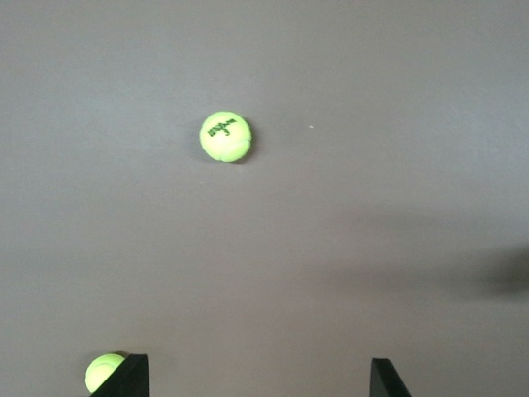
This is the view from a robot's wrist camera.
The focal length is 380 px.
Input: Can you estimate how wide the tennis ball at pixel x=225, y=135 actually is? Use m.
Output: Around 0.068 m, I'd say.
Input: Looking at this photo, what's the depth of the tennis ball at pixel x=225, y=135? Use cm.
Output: The depth is 49.8 cm.
